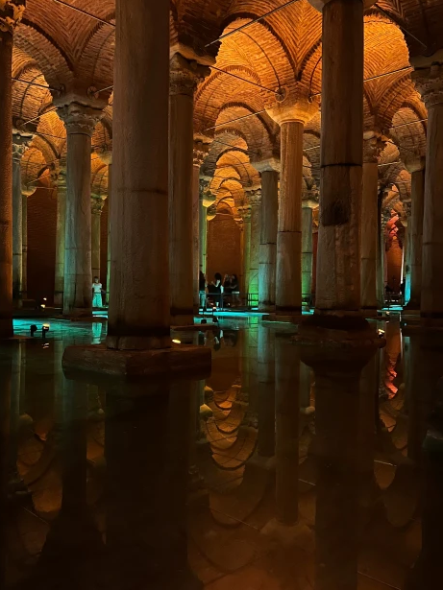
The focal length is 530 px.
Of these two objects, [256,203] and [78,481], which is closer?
[78,481]

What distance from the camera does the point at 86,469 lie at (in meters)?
2.67

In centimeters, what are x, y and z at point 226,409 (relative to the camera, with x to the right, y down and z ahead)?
(4, 89, 409)

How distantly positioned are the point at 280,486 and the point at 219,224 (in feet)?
116

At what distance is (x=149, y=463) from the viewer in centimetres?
276

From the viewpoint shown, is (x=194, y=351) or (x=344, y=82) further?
(x=344, y=82)

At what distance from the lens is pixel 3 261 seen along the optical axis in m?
8.64

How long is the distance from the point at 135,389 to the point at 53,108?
16.1 m

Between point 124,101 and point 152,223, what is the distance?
1.29 meters

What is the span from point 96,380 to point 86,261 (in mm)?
9048

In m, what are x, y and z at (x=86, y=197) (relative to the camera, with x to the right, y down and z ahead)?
(-3.50, -2.54, 13.62)

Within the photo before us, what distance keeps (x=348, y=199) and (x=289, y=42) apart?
776 cm

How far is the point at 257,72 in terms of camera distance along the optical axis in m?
15.0

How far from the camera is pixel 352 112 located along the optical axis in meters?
8.27

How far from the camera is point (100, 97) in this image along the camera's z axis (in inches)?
552

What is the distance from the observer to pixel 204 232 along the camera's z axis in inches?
915

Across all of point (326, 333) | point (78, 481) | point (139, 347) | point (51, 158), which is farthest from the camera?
point (51, 158)

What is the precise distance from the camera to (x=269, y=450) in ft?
10.0

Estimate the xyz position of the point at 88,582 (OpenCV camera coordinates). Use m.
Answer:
(-0.42, 0.90, 1.66)

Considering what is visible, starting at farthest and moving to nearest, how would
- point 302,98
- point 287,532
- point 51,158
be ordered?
point 51,158
point 302,98
point 287,532

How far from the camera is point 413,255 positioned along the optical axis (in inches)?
776

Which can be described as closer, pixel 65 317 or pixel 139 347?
pixel 139 347

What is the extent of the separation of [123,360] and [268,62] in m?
11.6
